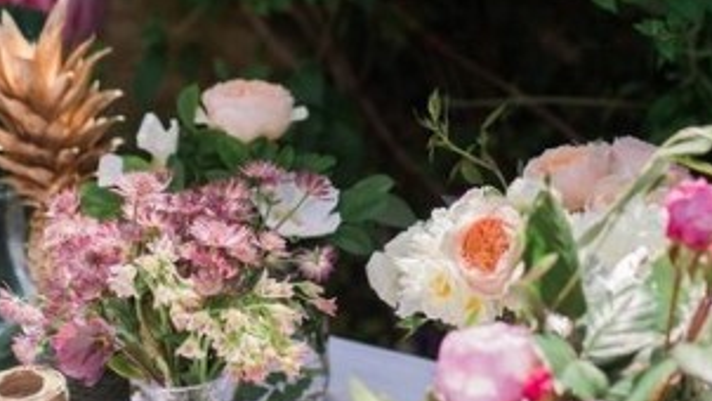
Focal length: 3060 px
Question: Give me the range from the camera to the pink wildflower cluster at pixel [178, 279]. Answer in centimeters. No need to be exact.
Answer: Looks like 193 cm.

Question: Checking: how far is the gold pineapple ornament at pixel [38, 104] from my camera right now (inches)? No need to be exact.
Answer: Somewhere near 88 in.

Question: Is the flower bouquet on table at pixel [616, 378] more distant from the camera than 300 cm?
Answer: No

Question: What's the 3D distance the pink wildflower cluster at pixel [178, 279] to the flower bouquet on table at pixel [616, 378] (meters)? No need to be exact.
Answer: That's roughly 0.35 m.

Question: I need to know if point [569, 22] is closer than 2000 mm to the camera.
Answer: No

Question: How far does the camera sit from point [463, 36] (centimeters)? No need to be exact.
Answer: About 294 cm.

